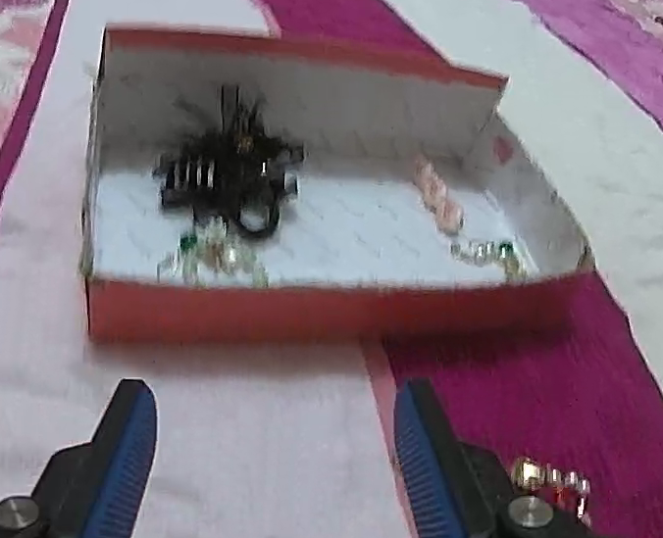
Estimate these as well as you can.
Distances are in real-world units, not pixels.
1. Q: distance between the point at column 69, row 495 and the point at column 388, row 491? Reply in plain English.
approx 19.3cm
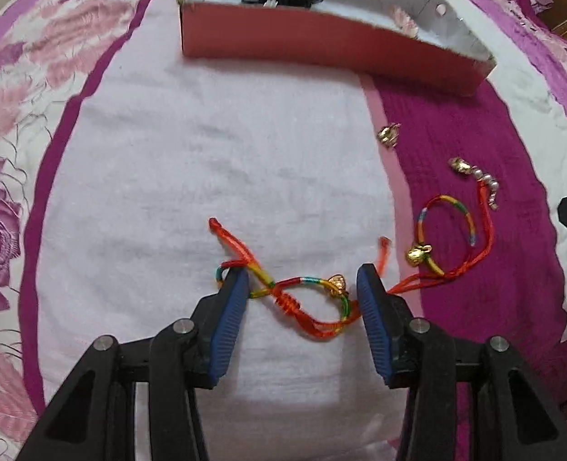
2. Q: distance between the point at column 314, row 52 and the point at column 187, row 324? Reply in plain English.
approx 18.5cm
